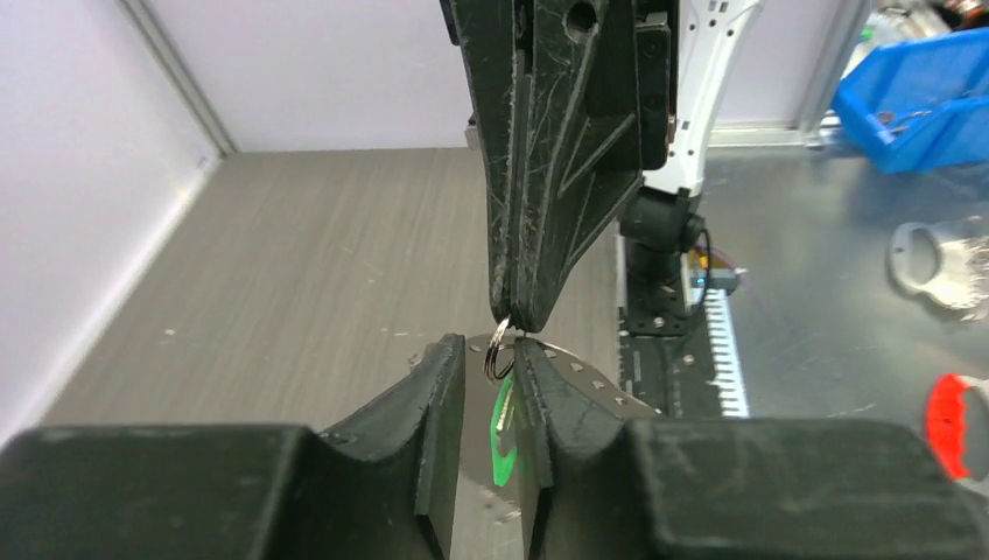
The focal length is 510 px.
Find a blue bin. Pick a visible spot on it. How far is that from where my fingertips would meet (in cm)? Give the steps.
Where the fingertips would meet: pixel (486, 343), depth: about 14.9 cm
Blue bin: pixel (911, 99), depth: about 75.8 cm
Forward = object depth - fingertip depth = 75.8 - 14.9 = 60.9 cm
Right of the fingertips: about 63.7 cm
Down from the fingertips: about -29.7 cm
Straight-line distance = sqrt(forward^2 + right^2 + down^2) = sqrt(60.9^2 + 63.7^2 + (-29.7)^2) = 93.0 cm
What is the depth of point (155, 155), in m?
0.82
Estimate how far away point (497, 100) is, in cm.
13.6
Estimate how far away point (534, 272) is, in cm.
13.2
